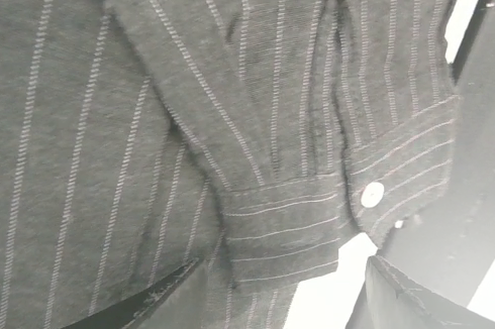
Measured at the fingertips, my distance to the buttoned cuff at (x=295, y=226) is 0.015 meters.
